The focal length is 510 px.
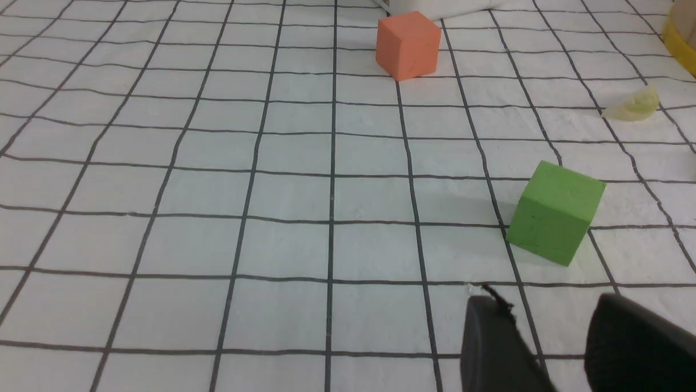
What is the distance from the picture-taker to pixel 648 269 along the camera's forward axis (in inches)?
10.66

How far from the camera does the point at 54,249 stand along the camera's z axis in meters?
0.269

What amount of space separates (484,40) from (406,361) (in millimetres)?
315

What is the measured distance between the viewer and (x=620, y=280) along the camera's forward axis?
265 mm

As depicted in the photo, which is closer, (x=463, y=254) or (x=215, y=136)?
(x=463, y=254)

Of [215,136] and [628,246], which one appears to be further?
[215,136]

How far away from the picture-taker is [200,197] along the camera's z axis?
300 millimetres

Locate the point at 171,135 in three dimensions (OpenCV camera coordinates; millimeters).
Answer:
(-116, -40, 341)

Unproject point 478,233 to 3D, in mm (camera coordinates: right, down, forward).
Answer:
(72, 21, 286)

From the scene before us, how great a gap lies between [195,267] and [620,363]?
20.9 centimetres

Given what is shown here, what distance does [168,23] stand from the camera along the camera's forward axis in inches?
17.96

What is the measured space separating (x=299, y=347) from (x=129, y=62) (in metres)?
0.288

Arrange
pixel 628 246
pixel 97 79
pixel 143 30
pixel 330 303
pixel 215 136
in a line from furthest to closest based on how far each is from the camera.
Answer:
pixel 143 30, pixel 97 79, pixel 215 136, pixel 628 246, pixel 330 303

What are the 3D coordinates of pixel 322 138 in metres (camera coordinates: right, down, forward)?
(-0.017, -0.038, 0.343)

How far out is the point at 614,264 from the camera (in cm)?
27.3

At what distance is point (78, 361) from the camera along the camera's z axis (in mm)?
224

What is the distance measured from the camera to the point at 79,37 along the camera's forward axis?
0.435 meters

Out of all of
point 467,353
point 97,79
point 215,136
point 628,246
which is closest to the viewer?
point 467,353

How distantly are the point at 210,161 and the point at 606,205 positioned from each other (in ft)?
0.788

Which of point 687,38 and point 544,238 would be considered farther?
point 687,38

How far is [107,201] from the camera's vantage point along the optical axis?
0.968ft

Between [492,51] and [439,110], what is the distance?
104mm

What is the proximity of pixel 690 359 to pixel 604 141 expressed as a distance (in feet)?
0.955
